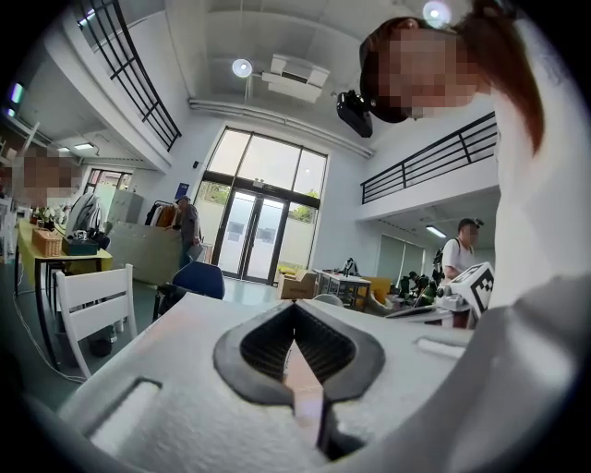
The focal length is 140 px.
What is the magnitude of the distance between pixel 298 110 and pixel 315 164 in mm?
1935

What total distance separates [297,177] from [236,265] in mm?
3141

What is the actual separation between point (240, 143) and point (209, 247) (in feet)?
10.80

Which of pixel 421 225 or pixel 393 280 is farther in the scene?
pixel 393 280

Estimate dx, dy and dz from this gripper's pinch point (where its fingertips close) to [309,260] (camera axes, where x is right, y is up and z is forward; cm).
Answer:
(40.9, -74.3, 378.7)

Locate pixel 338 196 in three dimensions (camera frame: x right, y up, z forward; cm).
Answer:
(134.1, 114.1, 413.9)

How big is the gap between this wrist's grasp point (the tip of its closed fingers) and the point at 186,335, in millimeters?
509

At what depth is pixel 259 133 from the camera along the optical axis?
12.894 ft

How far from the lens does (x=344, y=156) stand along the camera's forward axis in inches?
170.95

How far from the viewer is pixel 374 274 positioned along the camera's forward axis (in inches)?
168.37

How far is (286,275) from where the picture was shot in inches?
120.69

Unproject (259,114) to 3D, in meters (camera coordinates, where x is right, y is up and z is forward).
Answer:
(-1.050, 3.560, 3.353)

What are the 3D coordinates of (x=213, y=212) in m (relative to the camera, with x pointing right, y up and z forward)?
(-2.219, 0.574, 3.470)

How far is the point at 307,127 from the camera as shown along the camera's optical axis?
3.66 metres

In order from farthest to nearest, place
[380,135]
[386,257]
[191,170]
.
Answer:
[386,257], [380,135], [191,170]

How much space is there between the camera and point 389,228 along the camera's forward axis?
4580mm

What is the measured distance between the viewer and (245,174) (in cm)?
378.8

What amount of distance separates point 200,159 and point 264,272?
11.907 ft

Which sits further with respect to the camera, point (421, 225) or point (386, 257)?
point (386, 257)

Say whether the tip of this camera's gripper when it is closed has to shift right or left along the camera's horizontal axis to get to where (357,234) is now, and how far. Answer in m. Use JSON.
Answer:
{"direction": "right", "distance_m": 1.984}

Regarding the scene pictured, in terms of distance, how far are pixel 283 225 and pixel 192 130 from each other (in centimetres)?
413.8

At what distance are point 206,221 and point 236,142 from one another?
104.27 inches

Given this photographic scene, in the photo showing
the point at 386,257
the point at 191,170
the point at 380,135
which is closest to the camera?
the point at 191,170

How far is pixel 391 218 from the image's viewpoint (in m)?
3.86

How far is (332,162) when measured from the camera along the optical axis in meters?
4.21

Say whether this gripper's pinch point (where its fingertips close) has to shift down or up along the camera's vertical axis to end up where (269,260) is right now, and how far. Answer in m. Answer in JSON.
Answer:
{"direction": "down", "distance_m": 0.725}

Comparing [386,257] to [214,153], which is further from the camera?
[386,257]
